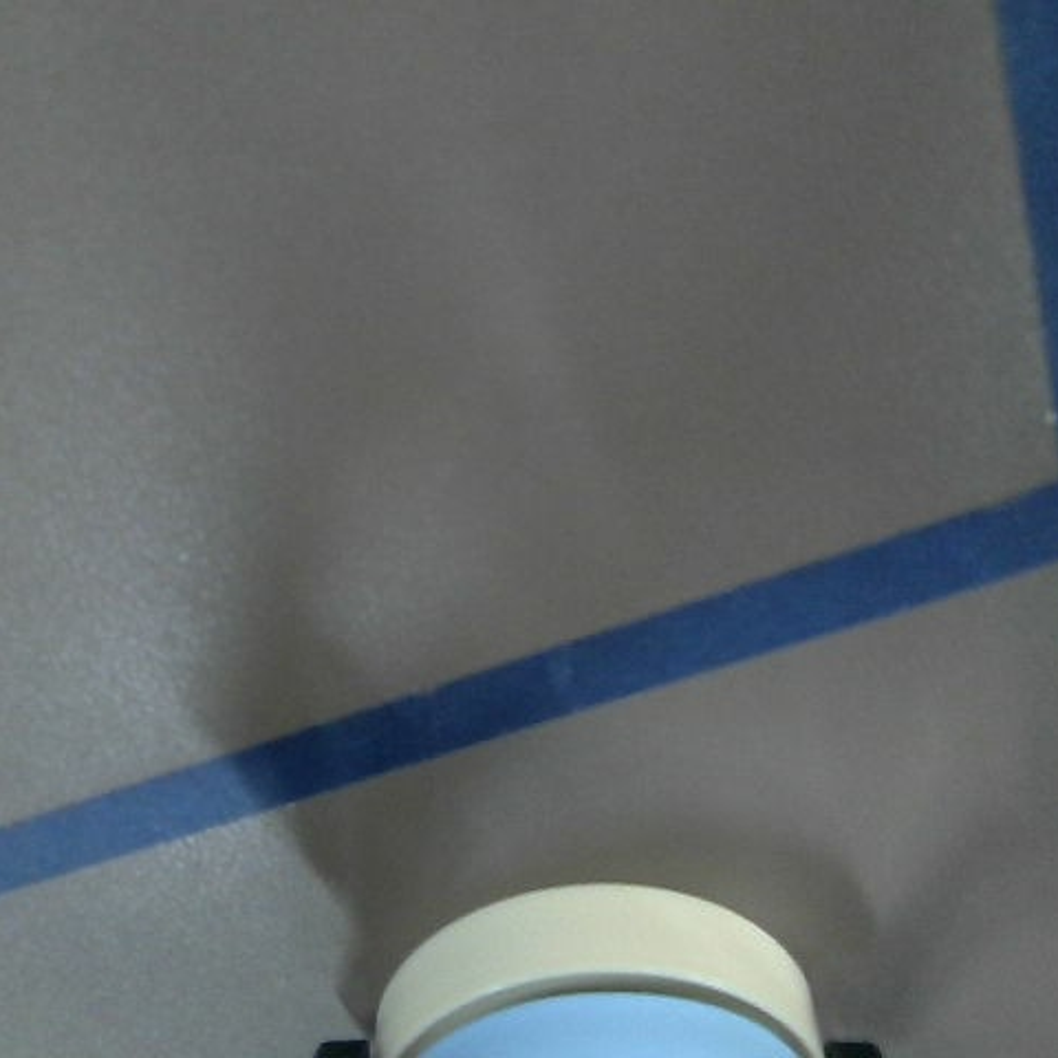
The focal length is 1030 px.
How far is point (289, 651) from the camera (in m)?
0.13
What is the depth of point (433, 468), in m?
0.12
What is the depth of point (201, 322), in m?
0.11
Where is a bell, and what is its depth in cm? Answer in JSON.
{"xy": [594, 986], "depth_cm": 12.9}
